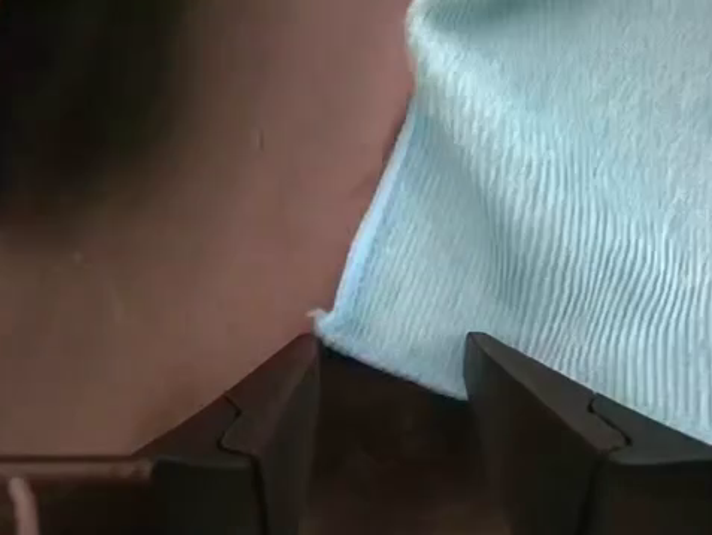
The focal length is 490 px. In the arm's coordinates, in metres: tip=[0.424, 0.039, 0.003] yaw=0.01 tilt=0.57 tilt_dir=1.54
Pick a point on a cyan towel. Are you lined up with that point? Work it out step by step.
Cyan towel: at (593, 226)
Where the gripper would land: (393, 358)
Error right in the picture ≈ 0.045 m
Error up in the picture ≈ 0.030 m
Picture right, in the arm's axes = (cos(yaw), sin(yaw)) = (cos(0.01), sin(0.01)) = (1.000, 0.010)
Picture up, in the arm's axes = (-sin(yaw), cos(yaw)) = (-0.010, 1.000)
Move = error right × picture right + error up × picture up = 0.045 × (1.000, 0.010) + 0.030 × (-0.010, 1.000) = (0.045, 0.030) m
Goal = tip + move = (0.424, 0.039) + (0.045, 0.030) = (0.469, 0.069) m
Length of the move = √(0.045² + 0.030²) = 0.054 m
Lined up (within 0.02 m)? 0.054 ≥ 0.02, so no
